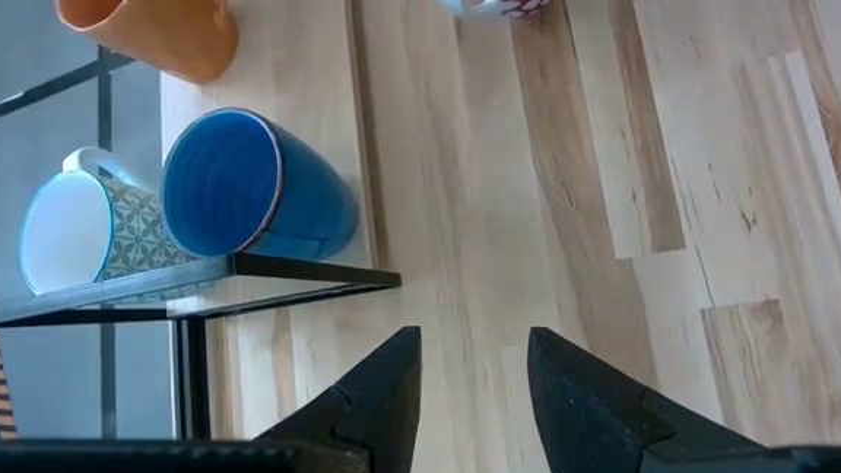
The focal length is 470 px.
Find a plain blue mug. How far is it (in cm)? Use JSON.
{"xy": [254, 196], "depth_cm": 31.7}
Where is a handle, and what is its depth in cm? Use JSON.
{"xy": [89, 155], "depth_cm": 32.0}
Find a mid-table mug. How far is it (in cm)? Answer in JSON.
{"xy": [92, 238], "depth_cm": 28.3}
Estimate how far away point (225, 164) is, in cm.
29.3
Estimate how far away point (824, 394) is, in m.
0.271
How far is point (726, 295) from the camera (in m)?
0.294
